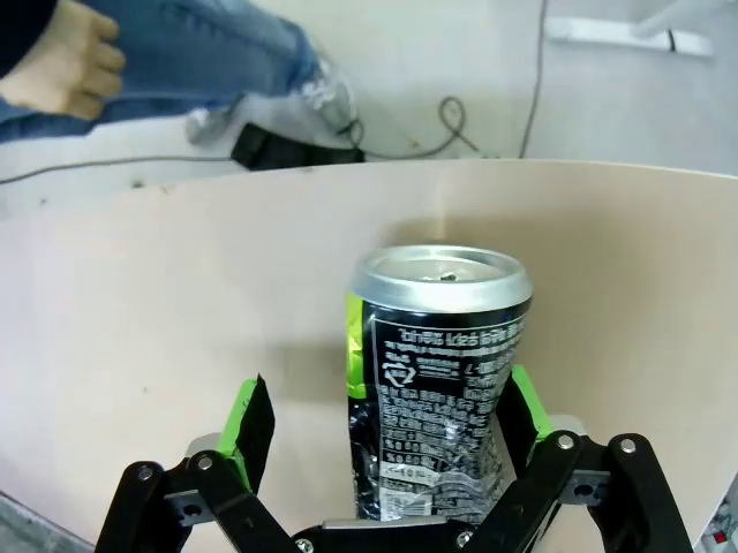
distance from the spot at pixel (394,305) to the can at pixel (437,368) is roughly 0.018 m
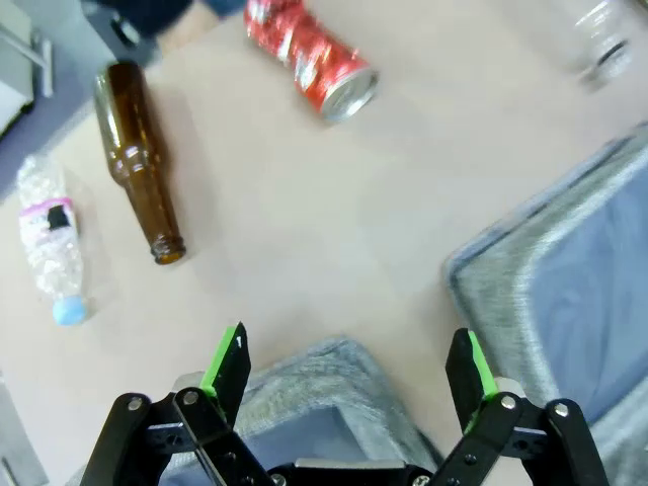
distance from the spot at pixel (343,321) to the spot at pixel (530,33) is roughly 0.363 m
